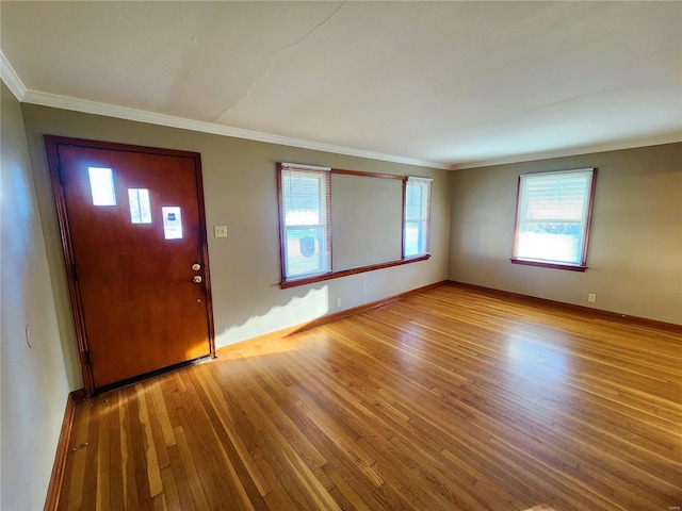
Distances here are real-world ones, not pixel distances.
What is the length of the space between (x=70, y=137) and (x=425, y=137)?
3210mm

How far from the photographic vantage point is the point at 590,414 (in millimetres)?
2053

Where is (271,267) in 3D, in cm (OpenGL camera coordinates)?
(-80, -14, -325)

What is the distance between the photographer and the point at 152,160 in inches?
95.1

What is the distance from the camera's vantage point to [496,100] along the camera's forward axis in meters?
2.14

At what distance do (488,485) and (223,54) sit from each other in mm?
2723

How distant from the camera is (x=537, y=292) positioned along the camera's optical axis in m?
4.51

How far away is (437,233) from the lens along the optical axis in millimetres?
5395

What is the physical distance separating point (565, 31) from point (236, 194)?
267 cm

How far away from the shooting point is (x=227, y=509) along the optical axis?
4.72 feet

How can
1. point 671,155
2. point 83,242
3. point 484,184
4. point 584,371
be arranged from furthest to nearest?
point 484,184, point 671,155, point 584,371, point 83,242

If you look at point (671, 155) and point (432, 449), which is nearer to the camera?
point (432, 449)

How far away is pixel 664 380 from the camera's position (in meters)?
2.45

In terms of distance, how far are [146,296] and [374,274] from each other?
2.92m

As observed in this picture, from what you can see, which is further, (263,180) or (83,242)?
(263,180)

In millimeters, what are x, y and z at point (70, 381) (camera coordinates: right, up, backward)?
(-2154, -1007, -2264)

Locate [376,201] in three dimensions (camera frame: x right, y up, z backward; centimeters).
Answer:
(53, 80, -423)

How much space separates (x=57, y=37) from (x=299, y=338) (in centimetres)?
303

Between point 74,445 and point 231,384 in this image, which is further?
point 231,384

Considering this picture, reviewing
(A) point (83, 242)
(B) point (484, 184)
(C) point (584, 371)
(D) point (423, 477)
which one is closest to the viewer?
(D) point (423, 477)

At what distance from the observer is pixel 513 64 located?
1.62 meters

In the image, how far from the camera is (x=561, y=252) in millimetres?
4258

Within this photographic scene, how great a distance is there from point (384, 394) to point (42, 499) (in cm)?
203
